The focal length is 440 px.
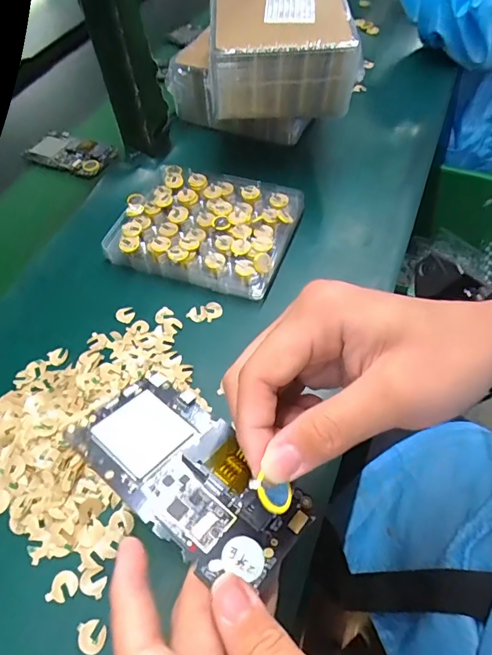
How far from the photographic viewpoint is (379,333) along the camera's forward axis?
187mm

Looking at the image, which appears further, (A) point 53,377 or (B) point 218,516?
(A) point 53,377

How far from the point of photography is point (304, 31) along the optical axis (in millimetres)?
413

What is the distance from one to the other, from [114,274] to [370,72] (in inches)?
19.75

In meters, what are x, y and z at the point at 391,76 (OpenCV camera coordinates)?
(0.208, -0.360, 0.629)

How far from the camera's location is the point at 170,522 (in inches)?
8.18

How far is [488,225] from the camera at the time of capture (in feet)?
2.627

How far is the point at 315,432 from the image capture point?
0.186 metres

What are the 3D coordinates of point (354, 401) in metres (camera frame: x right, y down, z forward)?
(0.045, 0.031, 0.184)

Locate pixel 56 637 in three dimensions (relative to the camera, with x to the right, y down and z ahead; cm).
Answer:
(-11.9, 19.6, 27.7)

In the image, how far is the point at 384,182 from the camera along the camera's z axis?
0.594m

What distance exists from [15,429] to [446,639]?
1.204 feet

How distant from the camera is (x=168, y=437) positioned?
23.9 centimetres

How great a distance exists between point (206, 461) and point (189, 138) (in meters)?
0.466

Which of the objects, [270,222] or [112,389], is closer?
[112,389]

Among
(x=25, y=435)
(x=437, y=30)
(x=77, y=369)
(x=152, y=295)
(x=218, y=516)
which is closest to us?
(x=218, y=516)

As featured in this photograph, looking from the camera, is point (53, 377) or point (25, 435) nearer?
point (25, 435)

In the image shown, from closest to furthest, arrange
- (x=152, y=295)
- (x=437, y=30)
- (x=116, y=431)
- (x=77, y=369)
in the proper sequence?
1. (x=116, y=431)
2. (x=77, y=369)
3. (x=152, y=295)
4. (x=437, y=30)

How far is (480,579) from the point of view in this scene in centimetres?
33.7

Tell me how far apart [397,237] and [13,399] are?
0.417 meters

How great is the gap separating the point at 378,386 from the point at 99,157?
1.714 feet

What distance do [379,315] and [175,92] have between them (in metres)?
0.489

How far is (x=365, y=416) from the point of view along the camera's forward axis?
18.3 cm
